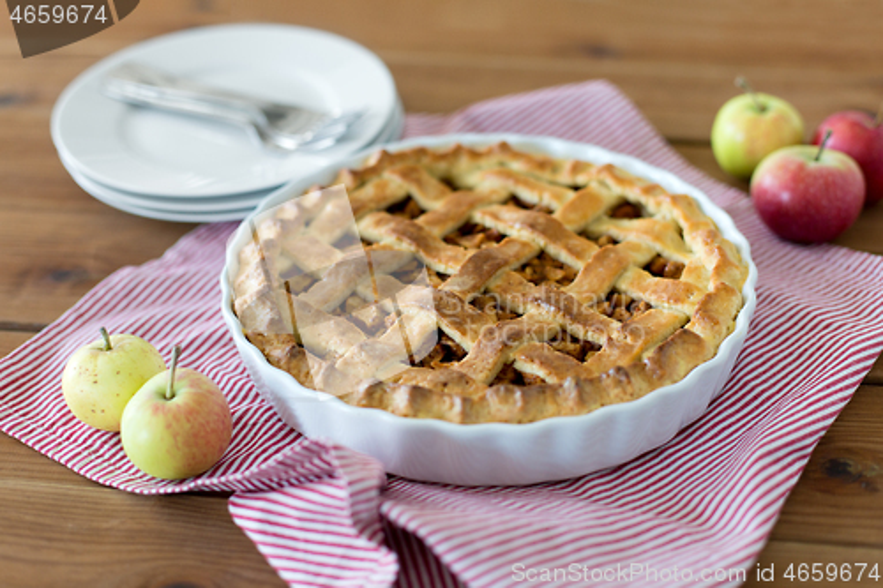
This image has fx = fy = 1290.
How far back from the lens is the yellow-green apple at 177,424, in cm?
I'd say 59.8 centimeters.
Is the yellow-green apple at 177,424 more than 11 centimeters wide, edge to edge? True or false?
false
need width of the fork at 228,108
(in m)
Probably around 0.020 meters.
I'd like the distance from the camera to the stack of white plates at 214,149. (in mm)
838 millimeters from the camera.
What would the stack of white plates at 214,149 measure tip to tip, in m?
0.222 meters, roughly.
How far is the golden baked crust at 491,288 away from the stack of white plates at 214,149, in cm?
About 25.5 centimeters apart.
